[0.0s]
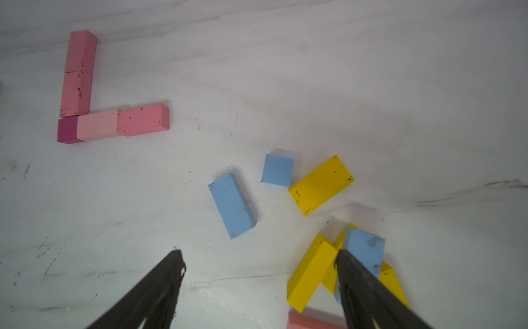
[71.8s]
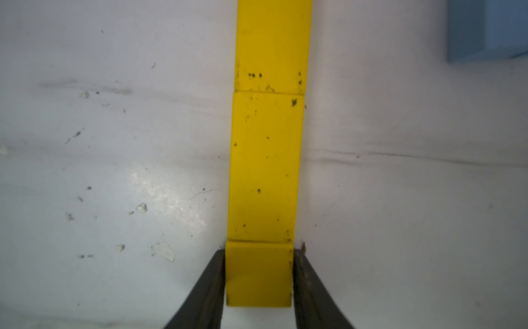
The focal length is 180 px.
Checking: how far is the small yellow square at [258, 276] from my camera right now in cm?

roughly 8.3 centimeters

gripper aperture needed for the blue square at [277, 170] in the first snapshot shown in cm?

roughly 3.1 centimeters

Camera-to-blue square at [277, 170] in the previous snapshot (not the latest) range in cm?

roughly 19.8 centimeters

